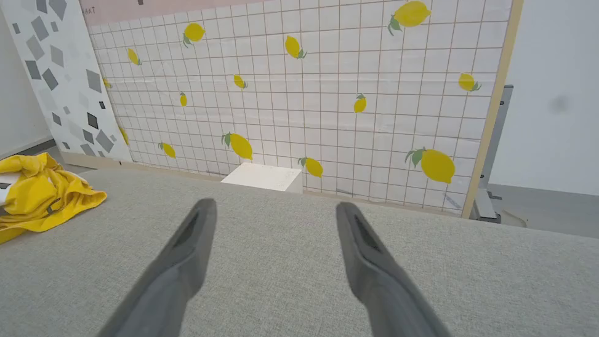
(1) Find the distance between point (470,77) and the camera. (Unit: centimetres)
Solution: 70.2 centimetres
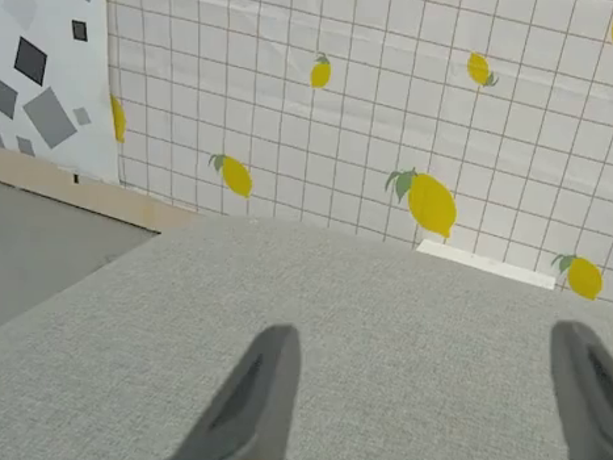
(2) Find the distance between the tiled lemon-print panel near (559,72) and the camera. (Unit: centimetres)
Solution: 84.0 centimetres
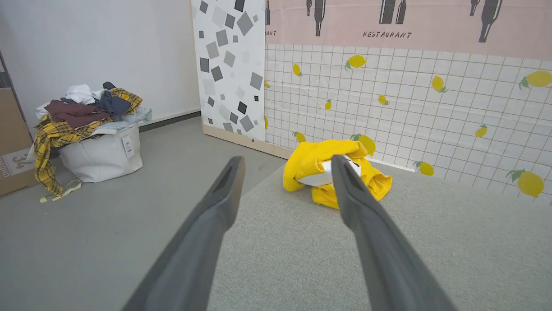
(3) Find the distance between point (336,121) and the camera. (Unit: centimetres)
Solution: 103.9 centimetres
